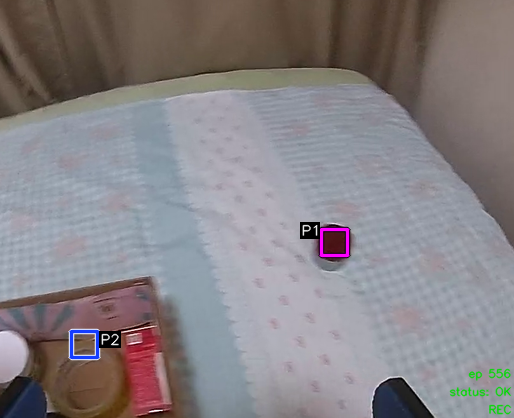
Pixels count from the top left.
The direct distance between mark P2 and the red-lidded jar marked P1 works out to 343 millimeters.
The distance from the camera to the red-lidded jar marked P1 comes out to 519 millimeters.
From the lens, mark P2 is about 399 millimeters away.
